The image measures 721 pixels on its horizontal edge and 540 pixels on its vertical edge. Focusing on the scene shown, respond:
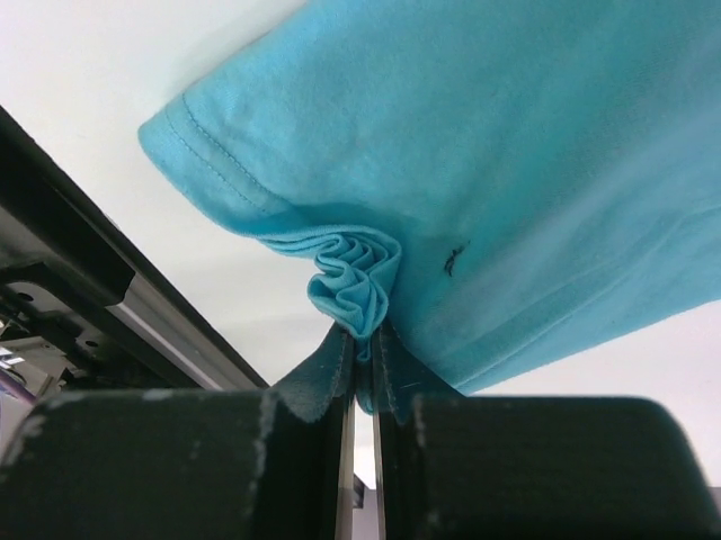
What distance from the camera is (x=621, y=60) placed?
0.113 metres

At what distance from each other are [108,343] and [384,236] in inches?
6.03

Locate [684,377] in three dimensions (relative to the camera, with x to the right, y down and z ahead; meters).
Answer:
(0.168, 0.055, 0.230)

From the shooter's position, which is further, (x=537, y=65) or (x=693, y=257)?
(x=693, y=257)

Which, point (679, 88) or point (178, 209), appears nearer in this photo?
point (679, 88)

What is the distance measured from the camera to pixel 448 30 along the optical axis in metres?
0.109

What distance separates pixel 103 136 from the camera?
5.57 inches

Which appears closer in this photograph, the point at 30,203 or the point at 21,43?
the point at 21,43

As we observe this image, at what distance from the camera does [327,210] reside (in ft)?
0.473

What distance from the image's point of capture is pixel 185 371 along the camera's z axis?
9.81 inches

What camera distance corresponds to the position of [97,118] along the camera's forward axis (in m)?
0.137

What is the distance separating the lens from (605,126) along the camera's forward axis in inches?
4.96

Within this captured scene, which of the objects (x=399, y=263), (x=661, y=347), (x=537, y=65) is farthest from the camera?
(x=661, y=347)

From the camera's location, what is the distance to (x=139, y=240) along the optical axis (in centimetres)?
17.8

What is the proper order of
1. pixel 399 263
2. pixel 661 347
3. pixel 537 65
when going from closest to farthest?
pixel 537 65
pixel 399 263
pixel 661 347

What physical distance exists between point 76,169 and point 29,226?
1.11 inches

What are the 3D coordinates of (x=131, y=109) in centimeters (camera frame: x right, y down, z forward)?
(-7.2, -5.0, 13.3)

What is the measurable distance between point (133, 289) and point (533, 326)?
0.569 ft

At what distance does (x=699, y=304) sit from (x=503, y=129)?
0.391 ft

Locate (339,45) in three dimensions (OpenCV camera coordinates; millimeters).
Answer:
(-7, -58, 112)

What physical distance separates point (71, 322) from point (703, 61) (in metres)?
0.244

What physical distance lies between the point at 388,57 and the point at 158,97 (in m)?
0.069

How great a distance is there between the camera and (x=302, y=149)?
0.430 feet
